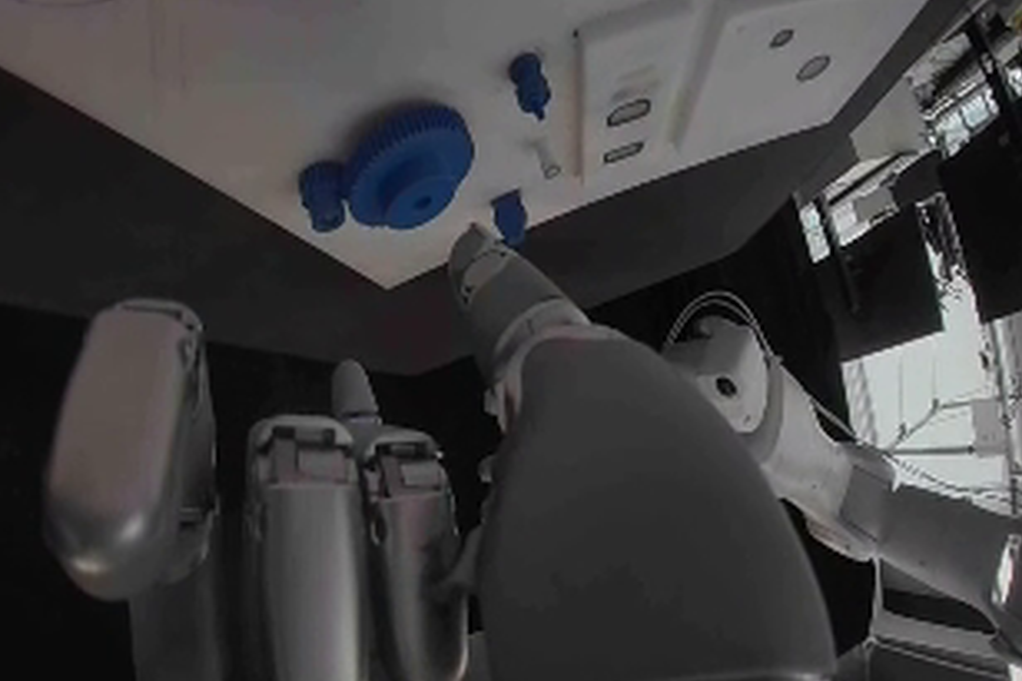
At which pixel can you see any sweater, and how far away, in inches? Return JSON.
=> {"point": null, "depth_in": null}
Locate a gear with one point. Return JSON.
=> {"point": [409, 161]}
